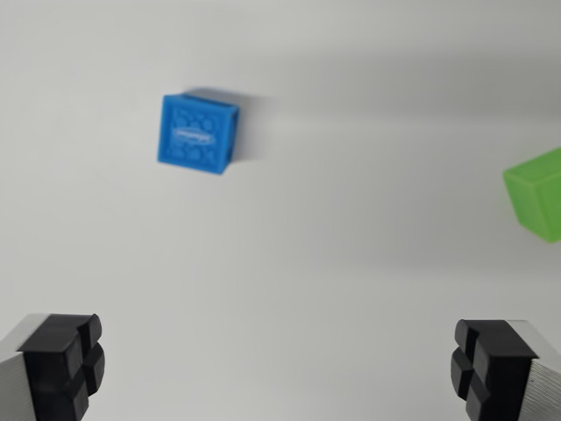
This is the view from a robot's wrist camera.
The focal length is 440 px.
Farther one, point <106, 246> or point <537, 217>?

point <106, 246>

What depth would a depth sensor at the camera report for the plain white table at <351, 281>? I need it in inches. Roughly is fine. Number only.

17

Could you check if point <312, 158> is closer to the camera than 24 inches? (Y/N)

Y

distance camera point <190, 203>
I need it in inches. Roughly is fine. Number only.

17

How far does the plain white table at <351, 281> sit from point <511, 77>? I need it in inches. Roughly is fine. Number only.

9

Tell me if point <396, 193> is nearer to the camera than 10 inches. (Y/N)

N

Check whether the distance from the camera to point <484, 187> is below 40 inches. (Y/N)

Y

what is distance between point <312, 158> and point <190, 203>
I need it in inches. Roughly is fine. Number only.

5

